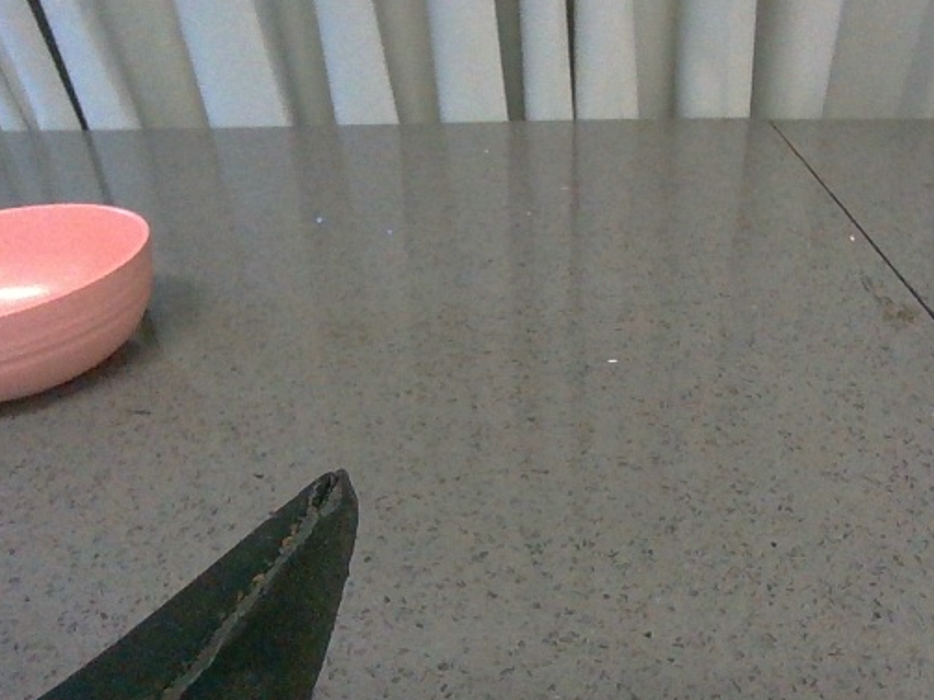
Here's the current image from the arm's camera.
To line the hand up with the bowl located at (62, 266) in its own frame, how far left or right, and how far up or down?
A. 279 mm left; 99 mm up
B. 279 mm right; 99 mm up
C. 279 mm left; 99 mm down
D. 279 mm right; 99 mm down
C. 279 mm left; 99 mm down
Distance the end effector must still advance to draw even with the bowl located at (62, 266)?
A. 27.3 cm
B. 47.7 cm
A. 27.3 cm
